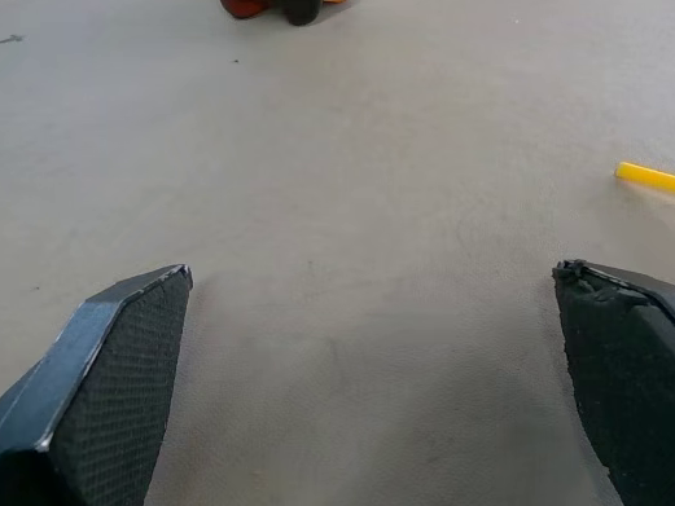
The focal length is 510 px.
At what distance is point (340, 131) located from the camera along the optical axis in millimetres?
146

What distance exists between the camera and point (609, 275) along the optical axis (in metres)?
0.10

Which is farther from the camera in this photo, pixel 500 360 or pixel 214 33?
pixel 214 33

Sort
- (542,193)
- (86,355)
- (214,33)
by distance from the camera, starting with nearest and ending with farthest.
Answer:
(86,355), (542,193), (214,33)

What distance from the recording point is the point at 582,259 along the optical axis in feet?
0.38

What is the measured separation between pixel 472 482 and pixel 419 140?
8.8 cm

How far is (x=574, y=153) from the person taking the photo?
139 millimetres

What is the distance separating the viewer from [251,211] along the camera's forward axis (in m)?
0.13

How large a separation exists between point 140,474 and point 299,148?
0.308 ft

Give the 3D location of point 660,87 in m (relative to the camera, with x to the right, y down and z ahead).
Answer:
(0.099, -0.051, 0.156)

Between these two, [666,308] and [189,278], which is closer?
[666,308]

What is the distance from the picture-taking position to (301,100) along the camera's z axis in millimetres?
156

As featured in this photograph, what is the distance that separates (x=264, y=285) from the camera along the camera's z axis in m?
0.11

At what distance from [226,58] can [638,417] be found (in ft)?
0.51

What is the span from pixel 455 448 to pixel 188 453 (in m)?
0.05

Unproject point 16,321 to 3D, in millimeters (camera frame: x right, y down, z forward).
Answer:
(-70, 15, 108)

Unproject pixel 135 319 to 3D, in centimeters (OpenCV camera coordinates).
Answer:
(-3.0, 1.0, 7.5)

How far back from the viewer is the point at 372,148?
141mm

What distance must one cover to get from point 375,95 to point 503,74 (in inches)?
1.66

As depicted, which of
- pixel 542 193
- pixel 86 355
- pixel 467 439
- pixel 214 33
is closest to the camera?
pixel 86 355

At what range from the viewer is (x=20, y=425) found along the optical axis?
0.187ft

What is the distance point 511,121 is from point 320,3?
85 millimetres
